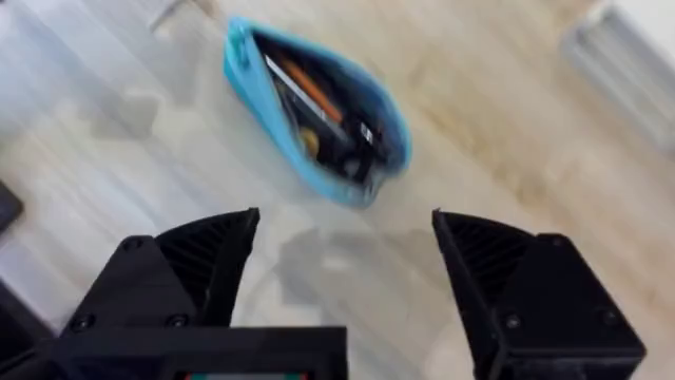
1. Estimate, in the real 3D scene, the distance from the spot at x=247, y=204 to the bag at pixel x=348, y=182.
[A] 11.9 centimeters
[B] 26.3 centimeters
[A]
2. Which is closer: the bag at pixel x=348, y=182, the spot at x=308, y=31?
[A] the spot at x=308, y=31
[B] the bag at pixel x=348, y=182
[B]
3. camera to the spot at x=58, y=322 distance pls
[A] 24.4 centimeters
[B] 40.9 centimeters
[B]
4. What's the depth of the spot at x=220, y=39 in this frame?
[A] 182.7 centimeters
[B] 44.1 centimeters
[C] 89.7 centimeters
[B]
